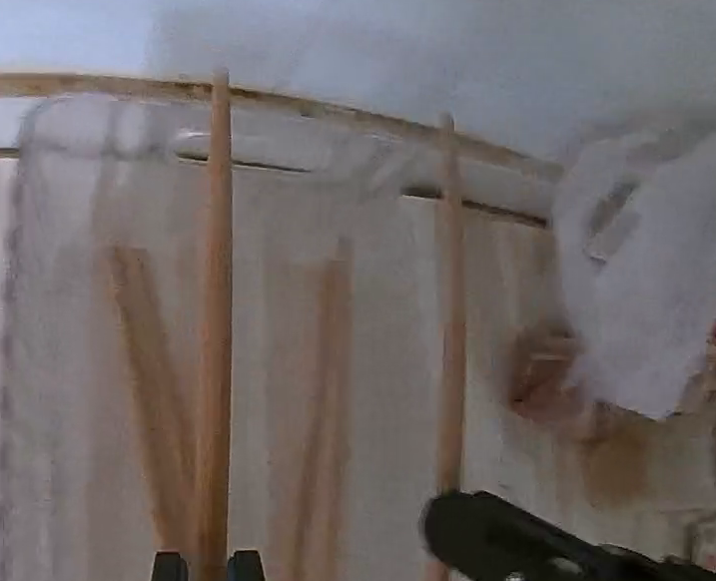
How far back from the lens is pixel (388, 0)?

It's about 22.2 centimetres away.

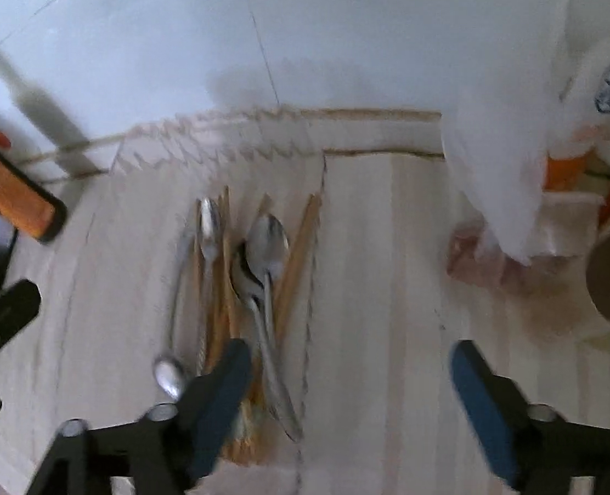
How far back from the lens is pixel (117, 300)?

It's about 29.8 centimetres away.

